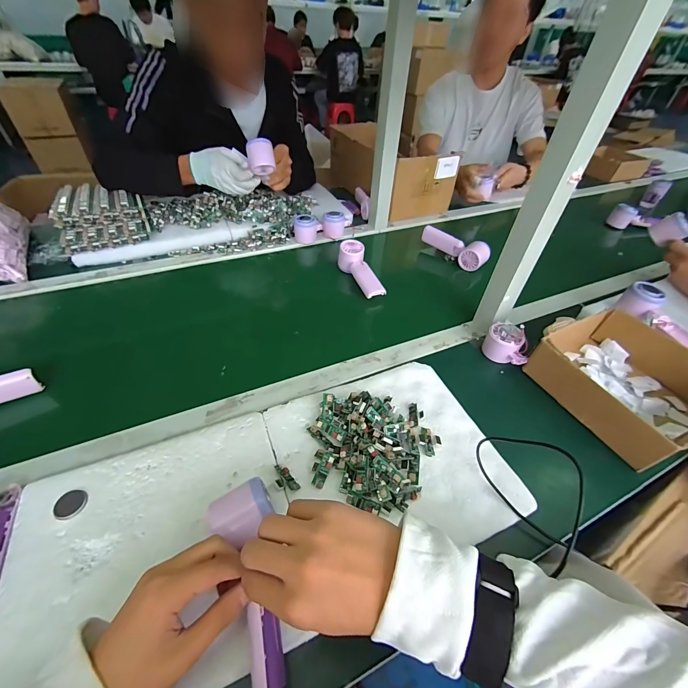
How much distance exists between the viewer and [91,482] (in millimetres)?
368

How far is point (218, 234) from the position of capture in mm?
784

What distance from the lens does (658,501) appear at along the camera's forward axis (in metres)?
0.409

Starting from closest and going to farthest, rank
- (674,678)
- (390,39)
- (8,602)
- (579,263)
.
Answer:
(674,678) < (8,602) < (390,39) < (579,263)

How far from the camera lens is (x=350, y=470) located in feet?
1.277

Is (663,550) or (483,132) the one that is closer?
(663,550)

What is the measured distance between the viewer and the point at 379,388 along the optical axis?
492mm

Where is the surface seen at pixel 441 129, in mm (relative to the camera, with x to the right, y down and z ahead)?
(367, -806, 1206)

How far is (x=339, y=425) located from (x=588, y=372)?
420 millimetres

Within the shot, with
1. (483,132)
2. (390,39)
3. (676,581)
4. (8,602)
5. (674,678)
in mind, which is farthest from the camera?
(483,132)

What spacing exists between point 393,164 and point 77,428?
32.21 inches

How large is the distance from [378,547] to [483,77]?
1409 mm

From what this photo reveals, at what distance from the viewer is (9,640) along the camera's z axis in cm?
27.3

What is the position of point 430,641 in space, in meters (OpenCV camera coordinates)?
(0.052, 0.180, 0.195)

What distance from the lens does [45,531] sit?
1.086ft

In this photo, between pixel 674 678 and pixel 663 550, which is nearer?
pixel 674 678

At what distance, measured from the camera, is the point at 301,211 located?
836 millimetres

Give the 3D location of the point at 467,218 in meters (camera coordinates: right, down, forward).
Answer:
(0.373, -0.381, 0.975)

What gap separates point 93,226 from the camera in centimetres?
69.8

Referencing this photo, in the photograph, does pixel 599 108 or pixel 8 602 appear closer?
pixel 8 602

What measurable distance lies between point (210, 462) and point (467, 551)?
0.988 feet

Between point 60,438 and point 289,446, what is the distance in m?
0.367

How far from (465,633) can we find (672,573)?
342 millimetres
